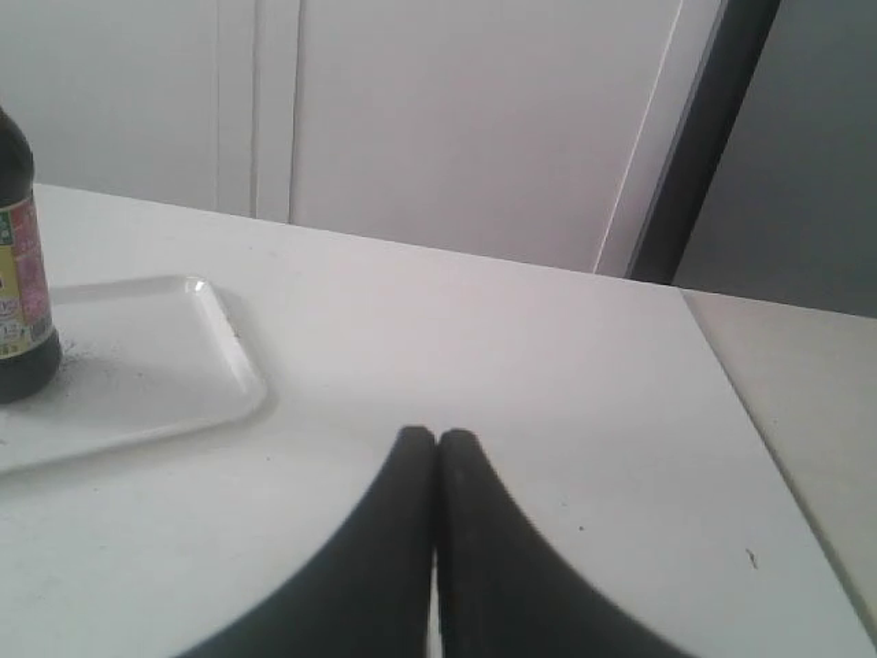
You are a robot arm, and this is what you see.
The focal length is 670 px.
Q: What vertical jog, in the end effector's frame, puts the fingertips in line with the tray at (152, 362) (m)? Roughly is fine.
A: Down 0.14 meters
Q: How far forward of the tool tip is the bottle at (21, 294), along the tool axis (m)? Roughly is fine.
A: 0.28 meters
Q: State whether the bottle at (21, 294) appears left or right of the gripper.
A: Left
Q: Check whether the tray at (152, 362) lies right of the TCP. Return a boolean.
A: False
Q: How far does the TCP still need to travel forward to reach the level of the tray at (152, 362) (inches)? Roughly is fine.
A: 14 inches
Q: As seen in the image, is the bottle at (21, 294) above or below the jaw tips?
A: Above
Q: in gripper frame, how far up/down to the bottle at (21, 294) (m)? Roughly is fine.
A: Down 0.07 meters
